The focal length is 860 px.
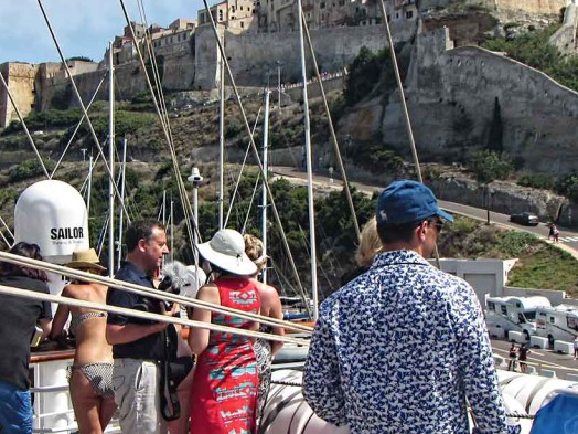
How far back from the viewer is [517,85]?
51909 mm

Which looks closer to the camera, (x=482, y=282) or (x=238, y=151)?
(x=482, y=282)

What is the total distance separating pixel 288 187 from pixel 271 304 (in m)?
36.7

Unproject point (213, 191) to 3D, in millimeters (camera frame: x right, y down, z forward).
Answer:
(-4471, -1501, 50595)

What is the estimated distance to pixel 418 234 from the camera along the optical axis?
213 centimetres

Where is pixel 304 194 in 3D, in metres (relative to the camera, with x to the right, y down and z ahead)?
(0.72, -1.01, 39.15)

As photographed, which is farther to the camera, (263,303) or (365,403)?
(263,303)

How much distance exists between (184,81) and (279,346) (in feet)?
247

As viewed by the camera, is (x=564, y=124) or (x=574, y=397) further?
(x=564, y=124)

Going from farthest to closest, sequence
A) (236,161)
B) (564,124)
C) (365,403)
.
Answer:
(236,161) → (564,124) → (365,403)

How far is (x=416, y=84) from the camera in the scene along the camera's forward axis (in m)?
56.7

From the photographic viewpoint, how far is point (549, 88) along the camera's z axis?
50370 millimetres

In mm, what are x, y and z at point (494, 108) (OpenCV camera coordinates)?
(12533, -6592, 52565)

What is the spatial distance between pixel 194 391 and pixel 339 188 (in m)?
44.8

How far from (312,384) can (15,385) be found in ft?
6.17

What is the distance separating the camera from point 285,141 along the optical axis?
5720 centimetres

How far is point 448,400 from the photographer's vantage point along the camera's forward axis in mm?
1989

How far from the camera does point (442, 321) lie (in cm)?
197

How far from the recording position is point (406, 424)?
1.99 metres

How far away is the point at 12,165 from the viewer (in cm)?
7013

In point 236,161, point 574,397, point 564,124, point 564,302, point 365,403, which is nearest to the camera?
point 365,403

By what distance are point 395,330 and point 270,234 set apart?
115 ft

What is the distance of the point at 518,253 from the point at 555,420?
3564 cm
